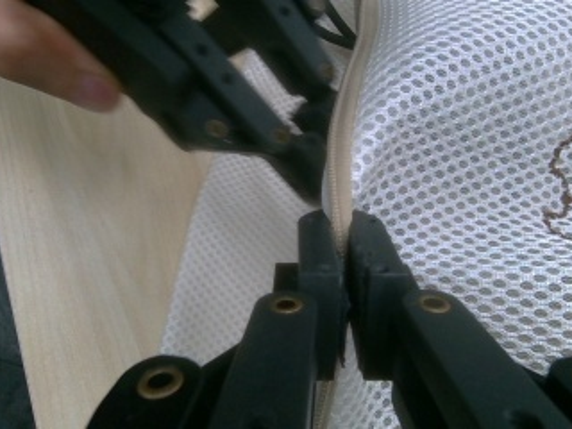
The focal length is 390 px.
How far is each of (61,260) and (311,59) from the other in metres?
0.161

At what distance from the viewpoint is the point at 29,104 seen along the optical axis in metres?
0.227

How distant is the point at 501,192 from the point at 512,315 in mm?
62

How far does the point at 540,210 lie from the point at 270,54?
13.4 cm

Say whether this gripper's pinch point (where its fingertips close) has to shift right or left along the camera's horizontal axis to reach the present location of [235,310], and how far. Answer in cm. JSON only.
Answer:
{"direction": "left", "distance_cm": 3.6}

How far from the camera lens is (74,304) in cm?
19.6

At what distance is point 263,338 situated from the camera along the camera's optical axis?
0.062m

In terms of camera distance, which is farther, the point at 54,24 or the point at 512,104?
the point at 512,104

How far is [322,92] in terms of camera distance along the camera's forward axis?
0.148m

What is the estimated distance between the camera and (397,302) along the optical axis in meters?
0.073

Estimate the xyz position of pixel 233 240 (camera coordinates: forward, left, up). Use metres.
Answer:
(0.192, 0.026, -0.013)

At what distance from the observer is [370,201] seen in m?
0.136

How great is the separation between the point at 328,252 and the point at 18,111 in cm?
22.5

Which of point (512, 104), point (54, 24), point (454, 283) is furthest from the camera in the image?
point (512, 104)

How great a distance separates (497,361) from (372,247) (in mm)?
36

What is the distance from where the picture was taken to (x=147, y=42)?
10.2cm

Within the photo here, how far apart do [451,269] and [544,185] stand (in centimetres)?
6.9

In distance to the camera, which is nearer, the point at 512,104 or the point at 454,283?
the point at 454,283

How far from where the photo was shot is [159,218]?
0.210 meters

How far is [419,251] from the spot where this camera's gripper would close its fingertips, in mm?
53

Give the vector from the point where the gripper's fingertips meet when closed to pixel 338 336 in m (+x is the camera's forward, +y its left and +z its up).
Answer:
(-0.032, 0.002, -0.017)

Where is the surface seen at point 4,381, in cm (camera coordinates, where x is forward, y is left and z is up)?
(24.8, 17.7, -10.5)

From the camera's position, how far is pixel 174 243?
20.6cm

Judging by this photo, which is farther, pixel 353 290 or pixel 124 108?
pixel 124 108

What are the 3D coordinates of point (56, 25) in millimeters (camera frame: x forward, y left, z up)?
(98, 57, 47)

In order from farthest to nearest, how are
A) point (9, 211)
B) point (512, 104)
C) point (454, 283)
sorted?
point (9, 211), point (512, 104), point (454, 283)

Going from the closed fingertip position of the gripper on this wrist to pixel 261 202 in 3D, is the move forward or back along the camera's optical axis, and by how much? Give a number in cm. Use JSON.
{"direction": "forward", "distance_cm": 7.8}
